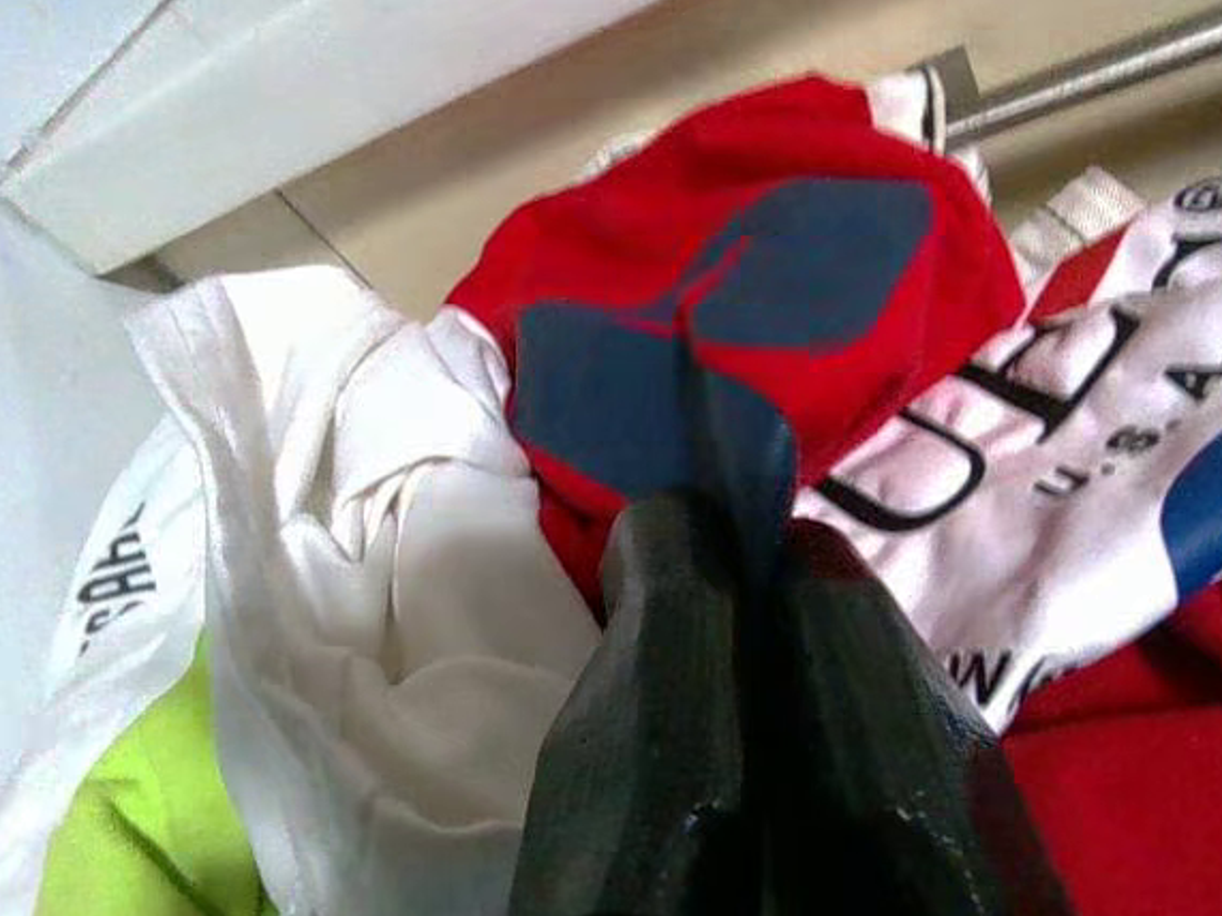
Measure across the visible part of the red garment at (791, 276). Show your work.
True size ≈ 10.4 cm
Edge pixels: (512, 426), (969, 182)
Size in pixels = √((969 - 512)² + (426 - 182)²) = 518 px
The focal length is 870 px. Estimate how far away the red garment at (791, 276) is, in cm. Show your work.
Depth = focal length × true size / size in pixels = 870 × 10.4 / 518 = 17.5 cm
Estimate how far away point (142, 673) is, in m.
0.187
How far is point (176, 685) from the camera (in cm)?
16.2
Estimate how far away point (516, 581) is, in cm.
14.3
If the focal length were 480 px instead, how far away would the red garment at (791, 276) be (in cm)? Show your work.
Depth = focal length × true size / size in pixels = 480 × 10.4 / 518 = 9.6 cm
